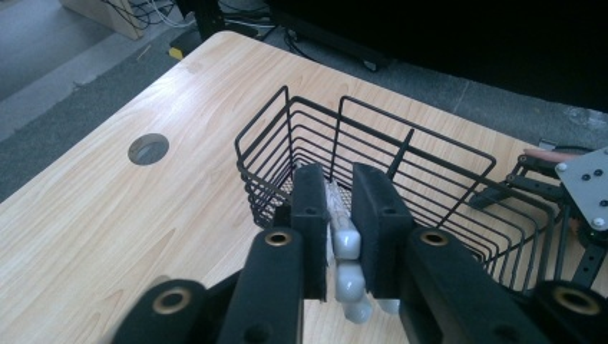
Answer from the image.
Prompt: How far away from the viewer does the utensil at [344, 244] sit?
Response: 85 millimeters

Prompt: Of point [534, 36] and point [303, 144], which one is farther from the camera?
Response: point [534, 36]

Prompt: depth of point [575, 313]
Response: 52 millimeters

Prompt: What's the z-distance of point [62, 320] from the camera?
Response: 281 millimeters

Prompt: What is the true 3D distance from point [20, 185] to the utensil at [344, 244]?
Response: 1363 millimeters

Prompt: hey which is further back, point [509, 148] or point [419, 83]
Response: point [419, 83]

